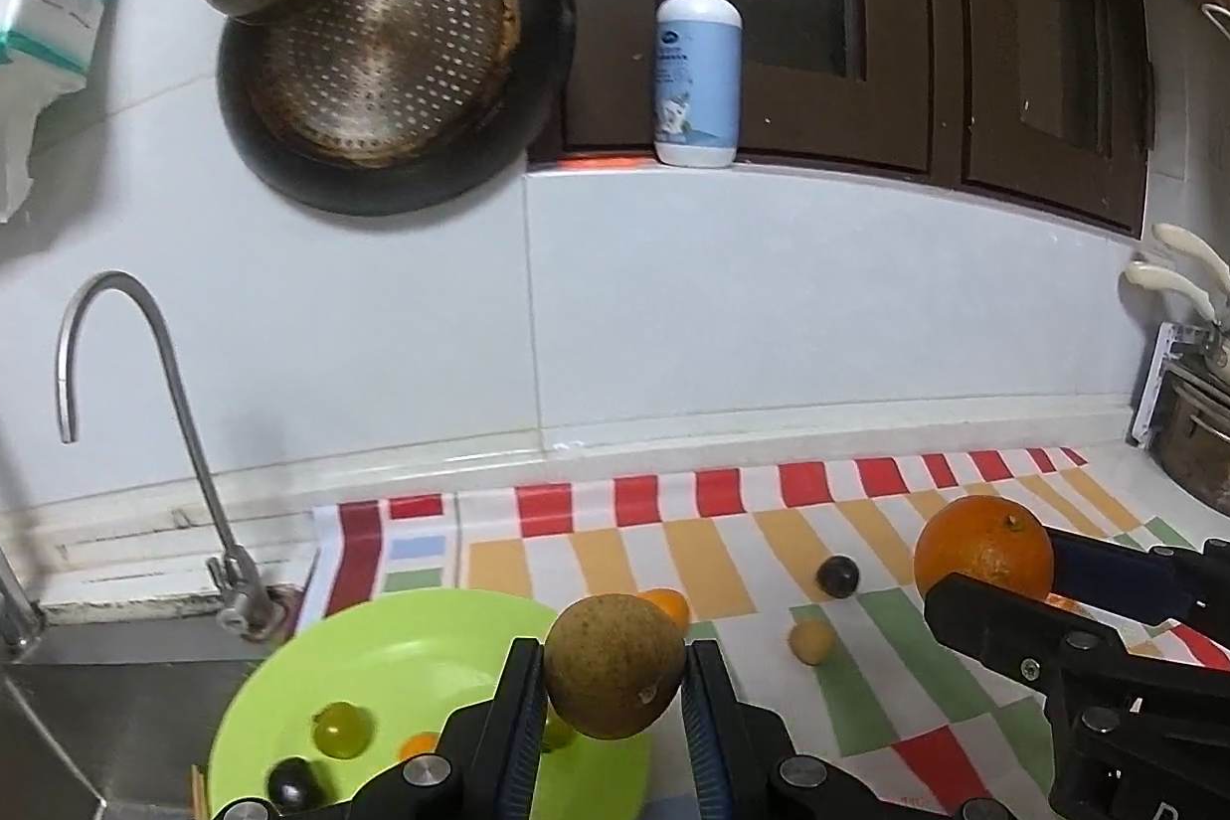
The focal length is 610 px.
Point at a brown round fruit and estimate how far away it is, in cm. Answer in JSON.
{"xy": [612, 654], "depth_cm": 10.0}
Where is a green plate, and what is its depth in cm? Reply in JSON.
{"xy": [413, 654], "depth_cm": 32.8}
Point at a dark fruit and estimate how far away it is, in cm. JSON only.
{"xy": [838, 574], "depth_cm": 36.6}
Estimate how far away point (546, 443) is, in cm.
45.8
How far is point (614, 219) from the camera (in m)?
0.380
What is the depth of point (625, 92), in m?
0.389
